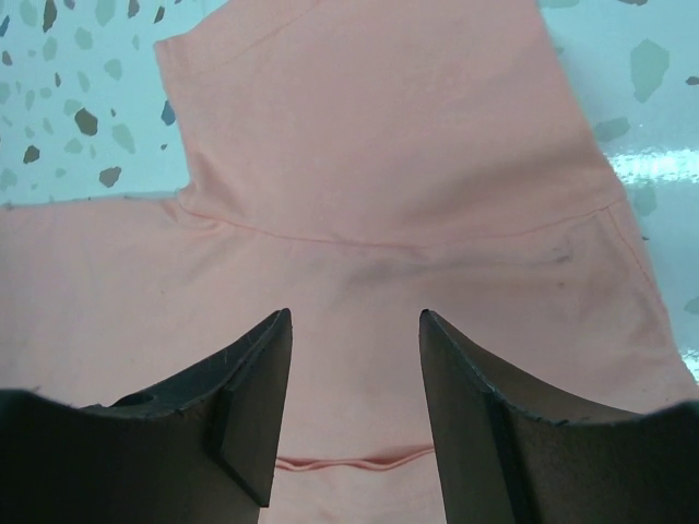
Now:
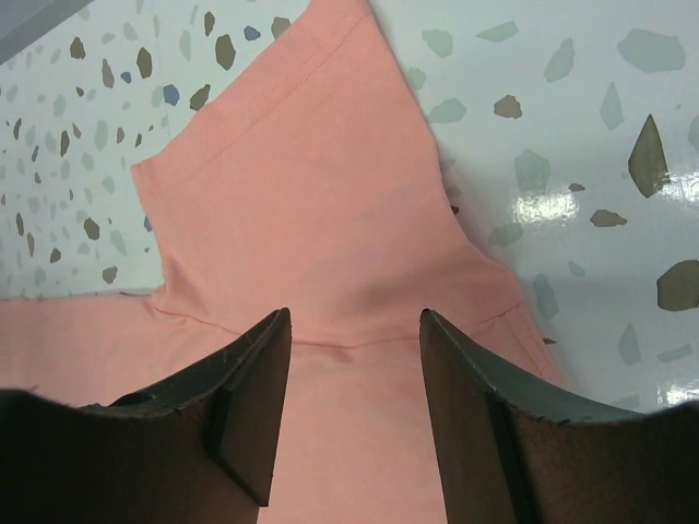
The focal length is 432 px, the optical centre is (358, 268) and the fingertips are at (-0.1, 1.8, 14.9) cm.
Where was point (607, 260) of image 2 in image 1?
out of view
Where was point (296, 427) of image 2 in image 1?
[351, 336]
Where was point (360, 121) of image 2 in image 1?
[458, 1]
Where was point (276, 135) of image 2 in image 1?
[352, 13]
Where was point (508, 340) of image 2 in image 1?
[606, 233]
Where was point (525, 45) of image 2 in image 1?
out of view
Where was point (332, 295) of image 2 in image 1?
[407, 193]
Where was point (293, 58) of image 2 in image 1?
out of view
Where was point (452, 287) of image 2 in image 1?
[547, 181]
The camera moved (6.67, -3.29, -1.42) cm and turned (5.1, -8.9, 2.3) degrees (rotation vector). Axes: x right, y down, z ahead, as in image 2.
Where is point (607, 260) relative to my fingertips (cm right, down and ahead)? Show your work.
Same point in image 1: out of view, so can't triangulate
Depth ≈ 15.6 cm
Right of the camera = (x − centre x) × depth / focal length = (607 − 358) × 15.6 / 432 = 9.0 cm
Down from the camera = (y − centre y) × depth / focal length = (260 − 268) × 15.6 / 432 = -0.3 cm
From the fingertips = (right, down, depth) − fingertips = (9.0, -0.3, 15.6) − (-0.1, 1.8, 14.9) = (9.1, -2.1, 0.7) cm
Between the fingers? no
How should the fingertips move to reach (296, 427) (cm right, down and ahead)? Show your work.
Same point in image 1: (351, 336)
Lens distortion: small
Corrected for the turn = (351, 336) rotated by (-5.1, 8.9, -2.3) degrees = (423, 376)
Shift in x = 423 − 296 = 127 px
Pixels from centre = 423 − 358 = 65 px
Depth = (focal length × move right − pixels from centre × move ahead) / shift = (432 × 6.67 − 65 × (-1.42)) / 127 = (2881.44 − (-92.3)) / 127 = 2973.74 / 127 = 23.4 cm
Right of the camera = (x − centre x) × depth / focal length = (296 − 358) × 23.4 / 432 = -3.4 cm
Down from the camera = (y − centre y) × depth / focal length = (427 − 268) × 23.4 / 432 = 8.6 cm
From the fingertips = (right, down, depth) − fingertips = (-3.4, 8.6, 23.4) − (-0.1, 1.8, 14.9) = (-3.3, 6.8, 8.5) cm
Between the fingers? no
